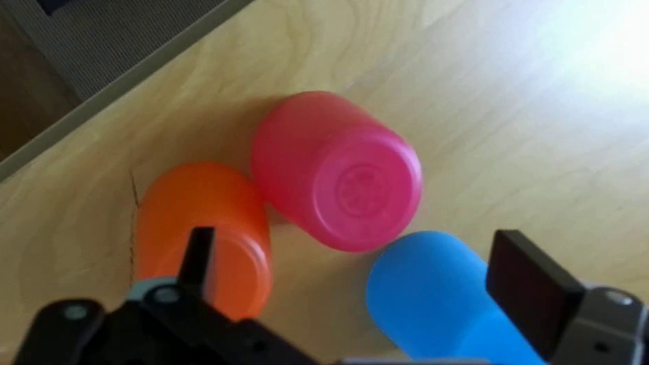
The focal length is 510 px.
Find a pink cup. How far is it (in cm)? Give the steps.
Location: (337, 169)
Endpoints: (297, 224), (374, 119)
Span in the image = sqrt((374 - 297)^2 + (224 - 119)^2) = 130 px
True span ≈ 5.6 cm
Depth = focal length * true span / span in the image = 510 * 5.6 / 130 = 22.0 cm
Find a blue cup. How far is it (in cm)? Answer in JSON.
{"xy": [435, 312], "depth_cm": 25.5}
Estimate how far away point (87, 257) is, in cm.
29.4
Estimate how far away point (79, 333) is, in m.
0.100
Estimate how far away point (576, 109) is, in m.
0.309
